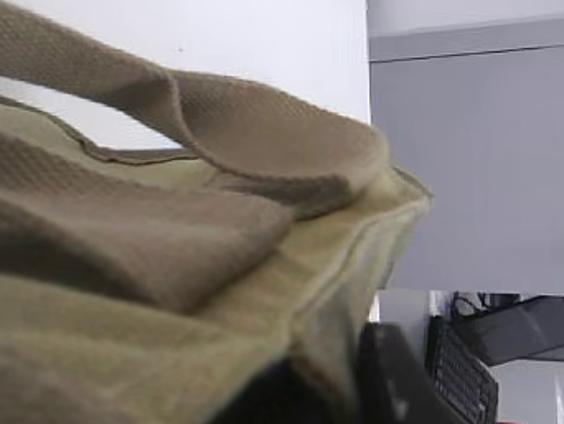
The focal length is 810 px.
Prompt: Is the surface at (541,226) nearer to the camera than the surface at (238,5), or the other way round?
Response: the surface at (238,5)

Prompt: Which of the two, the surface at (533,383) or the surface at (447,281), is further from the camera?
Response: the surface at (533,383)

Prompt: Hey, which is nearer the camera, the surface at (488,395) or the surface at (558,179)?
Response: the surface at (558,179)

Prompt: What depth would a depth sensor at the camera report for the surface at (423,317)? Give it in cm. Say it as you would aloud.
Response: one hundred twenty-two centimetres

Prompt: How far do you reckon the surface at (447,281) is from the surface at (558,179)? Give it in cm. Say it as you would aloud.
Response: twenty-one centimetres

